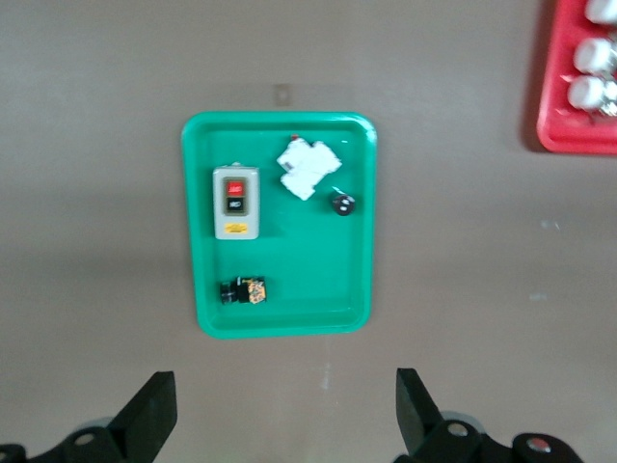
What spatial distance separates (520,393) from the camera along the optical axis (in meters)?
0.68

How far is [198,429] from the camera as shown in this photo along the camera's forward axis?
2.097 ft

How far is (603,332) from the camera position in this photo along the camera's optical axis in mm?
668

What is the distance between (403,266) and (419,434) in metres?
0.50

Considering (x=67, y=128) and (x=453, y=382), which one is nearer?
(x=67, y=128)

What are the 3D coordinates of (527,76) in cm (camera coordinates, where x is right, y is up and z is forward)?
(31.9, 23.5, 54.7)

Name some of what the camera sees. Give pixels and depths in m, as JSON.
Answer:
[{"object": "green tray", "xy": [356, 174], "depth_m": 0.554}]

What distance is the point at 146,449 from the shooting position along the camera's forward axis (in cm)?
12.2

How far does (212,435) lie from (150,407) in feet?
1.98

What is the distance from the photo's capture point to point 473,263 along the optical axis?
61.2 cm

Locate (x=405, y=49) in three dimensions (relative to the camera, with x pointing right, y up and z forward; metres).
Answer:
(0.132, 0.262, 0.523)

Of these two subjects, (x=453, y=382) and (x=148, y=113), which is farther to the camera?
(x=453, y=382)

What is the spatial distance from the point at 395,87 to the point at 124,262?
0.47m

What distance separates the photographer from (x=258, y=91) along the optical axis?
518 mm

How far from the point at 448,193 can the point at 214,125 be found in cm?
36.3

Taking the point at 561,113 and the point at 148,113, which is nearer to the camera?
the point at 148,113

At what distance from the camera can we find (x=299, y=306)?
60.1 centimetres

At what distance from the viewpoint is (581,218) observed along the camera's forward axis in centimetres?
61.0
